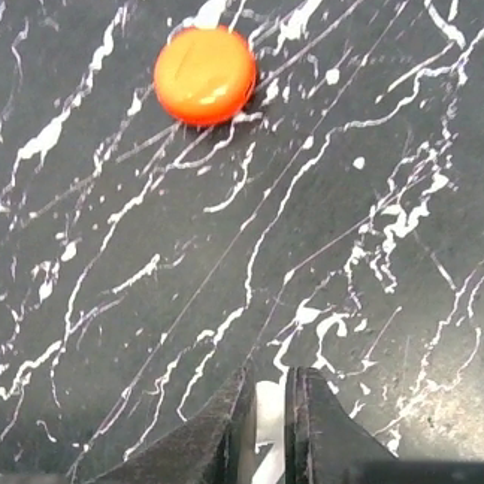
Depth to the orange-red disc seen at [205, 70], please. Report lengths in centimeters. 27.1 cm
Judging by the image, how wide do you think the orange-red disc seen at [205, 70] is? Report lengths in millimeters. 48 mm
